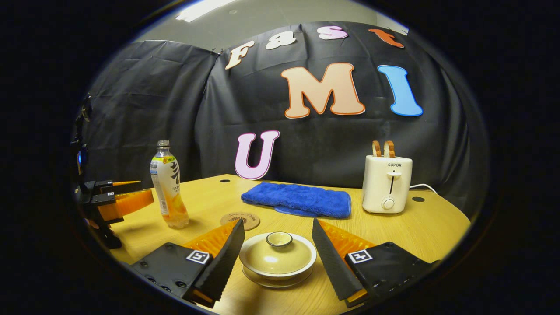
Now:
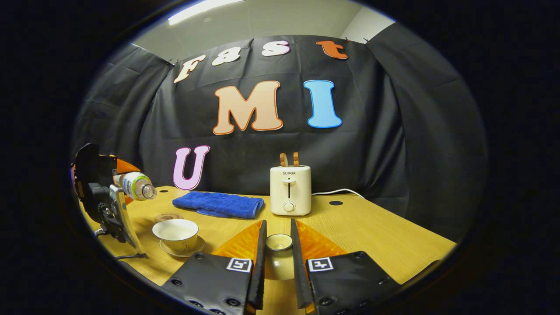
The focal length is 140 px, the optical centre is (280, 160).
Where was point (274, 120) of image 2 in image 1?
[356, 103]
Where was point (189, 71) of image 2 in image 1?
[240, 56]
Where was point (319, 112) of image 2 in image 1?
[400, 98]
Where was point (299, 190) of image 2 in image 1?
[402, 184]
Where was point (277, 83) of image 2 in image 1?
[350, 65]
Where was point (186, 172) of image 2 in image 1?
[250, 160]
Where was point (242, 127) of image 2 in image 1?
[320, 111]
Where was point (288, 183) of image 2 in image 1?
[393, 177]
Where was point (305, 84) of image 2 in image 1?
[379, 68]
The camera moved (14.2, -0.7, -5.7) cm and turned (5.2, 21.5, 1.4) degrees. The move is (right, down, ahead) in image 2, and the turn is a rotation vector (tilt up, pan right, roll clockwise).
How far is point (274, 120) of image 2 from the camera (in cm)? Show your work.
In image 1: (356, 103)
Lens distortion: too large to triangulate
Estimated depth ~ 67.0 cm
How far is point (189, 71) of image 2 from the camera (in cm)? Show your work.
In image 1: (240, 56)
Lens distortion: too large to triangulate
Estimated depth ~ 70.2 cm
